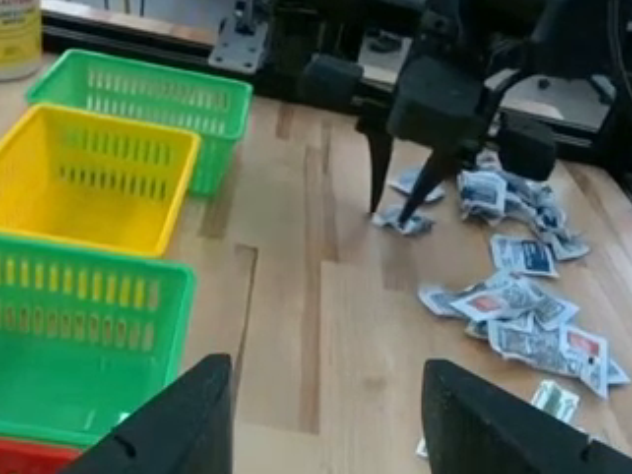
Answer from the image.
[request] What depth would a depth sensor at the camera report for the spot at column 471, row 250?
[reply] about 50.2 cm
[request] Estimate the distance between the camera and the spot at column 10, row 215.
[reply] about 38.0 cm
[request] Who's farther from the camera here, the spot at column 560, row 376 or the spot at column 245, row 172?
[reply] the spot at column 245, row 172
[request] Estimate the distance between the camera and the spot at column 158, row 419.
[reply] about 7.7 cm
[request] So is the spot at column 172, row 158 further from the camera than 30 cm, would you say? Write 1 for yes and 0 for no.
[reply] 1
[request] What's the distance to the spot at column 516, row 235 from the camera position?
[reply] about 53.8 cm
